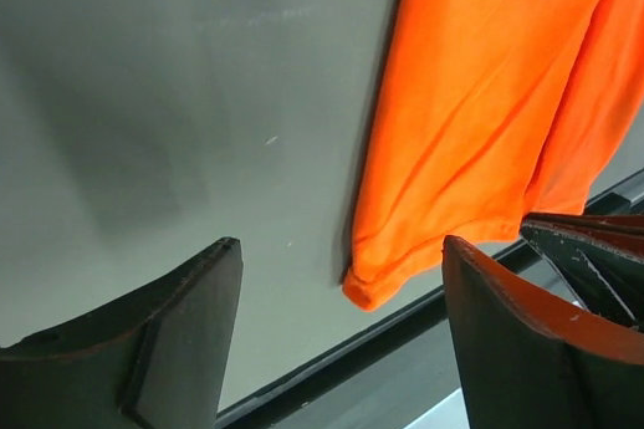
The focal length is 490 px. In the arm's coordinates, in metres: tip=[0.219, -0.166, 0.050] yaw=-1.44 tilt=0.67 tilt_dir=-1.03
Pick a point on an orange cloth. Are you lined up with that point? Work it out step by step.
Orange cloth: at (547, 1)
Where the gripper would land if lowered straight down: (275, 187)
Gap right in the image ~ 0.129 m
Gap up in the image ~ 0.046 m
Image right, in the arm's axes = (cos(yaw), sin(yaw)) = (cos(-1.44), sin(-1.44)) = (0.130, -0.991)
Image up, in the arm's axes = (-sin(yaw), cos(yaw)) = (0.991, 0.130)
Move = gap right * image right + gap up * image up = 0.129 * (0.130, -0.991) + 0.046 * (0.991, 0.130) = (0.062, -0.122) m
New position = tip + move = (0.219, -0.166) + (0.062, -0.122) = (0.281, -0.288) m
Distance to move = sqrt(0.062**2 + (-0.122)**2) = 0.137 m
Lined up (within 0.02 m)? 0.137 >= 0.02, so no
